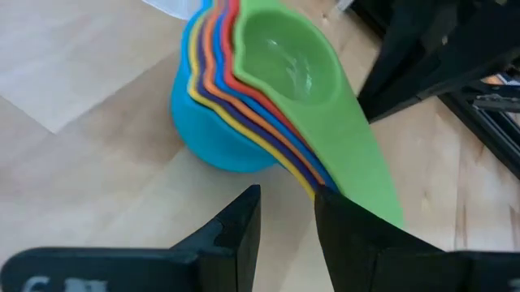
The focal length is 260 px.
Counting only the direction the gripper points, the bundled handles located at [313, 175] is ahead of the jaw tips by 0.7cm.
Measured against the claw, the bundled handles located at [313, 175] lies right.
Measured in the wrist cam image, the bundled handles located at [313, 175]'s vertical distance from the end effector's aim line is 0.6cm up.
The move that takes the tool tip to the measuring cups located at [243, 122], in its own frame, is 1.8cm to the left, 3.0cm up and 0.5cm forward.
